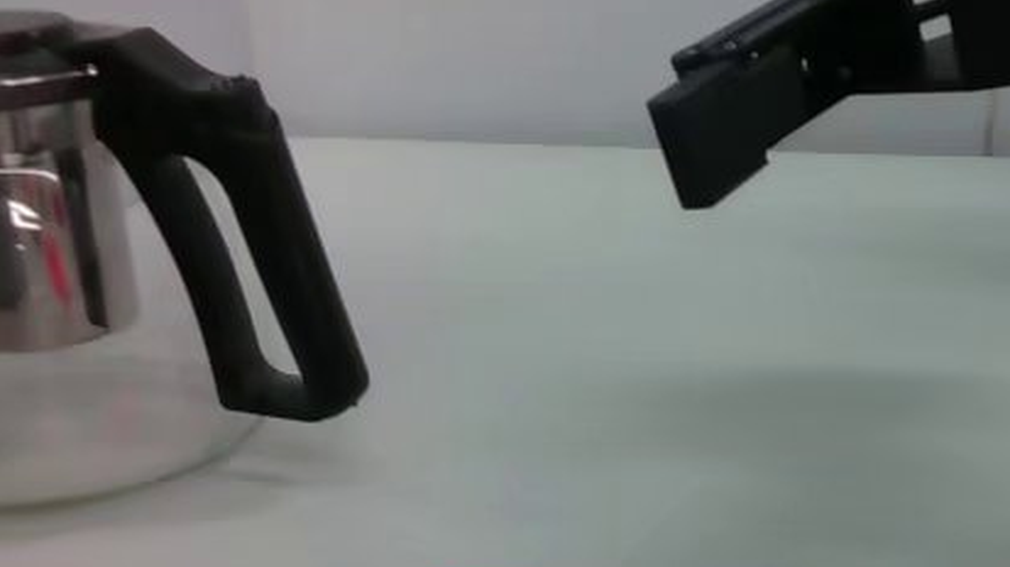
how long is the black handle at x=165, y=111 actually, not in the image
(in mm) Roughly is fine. 110 millimetres
